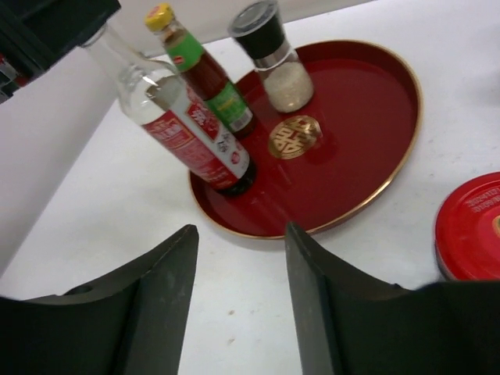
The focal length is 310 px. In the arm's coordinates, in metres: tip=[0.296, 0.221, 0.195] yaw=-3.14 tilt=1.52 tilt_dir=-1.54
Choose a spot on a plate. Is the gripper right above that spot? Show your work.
Plate: at (322, 172)
Going straight down, the gripper lands at: (338, 314)
Gap right in the picture ~ 0.012 m (measured parallel to the ground, though from here the point appears left of the landing spot)
Gap up in the picture ~ 0.152 m
Picture right, in the arm's axes = (cos(yaw), sin(yaw)) = (cos(-3.14), sin(-3.14)) = (-1.000, -0.002)
Picture up, in the arm's axes = (-sin(yaw), cos(yaw)) = (0.002, -1.000)
Move = gap right * picture right + gap up * picture up = 0.012 * (-1.000, -0.002) + 0.152 * (0.002, -1.000) = (-0.012, -0.152) m
Target = tip + move = (0.296, 0.221) + (-0.012, -0.152) = (0.284, 0.069) m
Length of the move = sqrt((-0.012)**2 + (-0.152)**2) = 0.152 m
Lined up (within 0.02 m)? 0.152 >= 0.02, so no
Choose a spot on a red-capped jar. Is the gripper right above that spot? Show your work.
Red-capped jar: at (467, 222)
Going straight down, the gripper lands at: (338, 314)
Gap right in the picture ~ 0.097 m
Gap up in the picture ~ -0.003 m
Picture right, in the arm's axes = (cos(yaw), sin(yaw)) = (cos(-3.14), sin(-3.14)) = (-1.000, -0.002)
Picture up, in the arm's axes = (-sin(yaw), cos(yaw)) = (0.002, -1.000)
Move = gap right * picture right + gap up * picture up = 0.097 * (-1.000, -0.002) + (-0.003) * (0.002, -1.000) = (-0.097, 0.003) m
Target = tip + move = (0.296, 0.221) + (-0.097, 0.003) = (0.199, 0.224) m
Length of the move = sqrt((-0.097)**2 + 0.003**2) = 0.097 m
Lined up (within 0.02 m)? 0.097 >= 0.02, so no
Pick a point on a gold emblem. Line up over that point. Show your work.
Gold emblem: at (294, 136)
Going straight down, the gripper lands at: (338, 314)
Gap right in the picture ~ -0.015 m
Gap up in the picture ~ 0.222 m
Picture right, in the arm's axes = (cos(yaw), sin(yaw)) = (cos(-3.14), sin(-3.14)) = (-1.000, -0.002)
Picture up, in the arm's axes = (-sin(yaw), cos(yaw)) = (0.002, -1.000)
Move = gap right * picture right + gap up * picture up = -0.015 * (-1.000, -0.002) + 0.222 * (0.002, -1.000) = (0.015, -0.222) m
Target = tip + move = (0.296, 0.221) + (0.015, -0.222) = (0.311, -0.001) m
Length of the move = sqrt(0.015**2 + (-0.222)**2) = 0.223 m
Lined up to begin with (within 0.02 m)? 0.223 >= 0.02, so no
